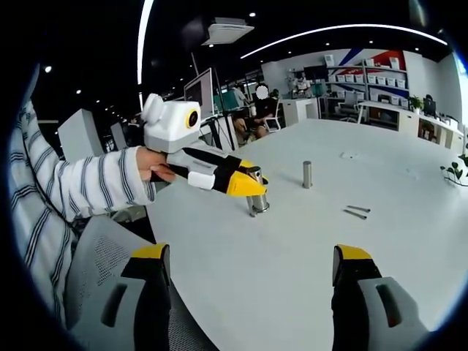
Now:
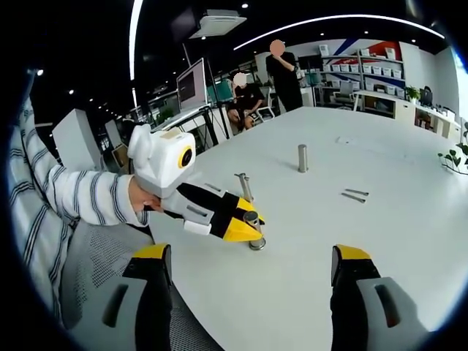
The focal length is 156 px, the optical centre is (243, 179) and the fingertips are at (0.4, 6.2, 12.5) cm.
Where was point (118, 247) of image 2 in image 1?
[121, 253]
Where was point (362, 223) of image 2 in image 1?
[362, 239]
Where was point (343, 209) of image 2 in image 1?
[345, 226]
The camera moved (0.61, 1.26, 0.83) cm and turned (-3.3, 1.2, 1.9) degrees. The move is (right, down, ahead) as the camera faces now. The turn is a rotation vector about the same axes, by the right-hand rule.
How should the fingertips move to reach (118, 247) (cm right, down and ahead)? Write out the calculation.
Match in image 1: (121, 253)
Lens distortion: too large to triangulate
Estimated depth ≈ 18.7 cm
Right of the camera ≈ -22.1 cm
Down from the camera ≈ 11.9 cm
Offset = (right, down, depth) − fingertips = (-22.1, 11.9, 18.7) − (0.4, 6.2, 12.5) = (-22.5, 5.7, 6.2) cm
Is that point where the fingertips would close? no
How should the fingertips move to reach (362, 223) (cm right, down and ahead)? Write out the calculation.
Match in image 1: (362, 239)
Lens distortion: too large to triangulate
Estimated depth ≈ 19.4 cm
Right of the camera ≈ 19.4 cm
Down from the camera ≈ 7.2 cm
Offset = (right, down, depth) − fingertips = (19.4, 7.2, 19.4) − (0.4, 6.2, 12.5) = (19.0, 1.0, 6.9) cm
Is that point where the fingertips would close? no
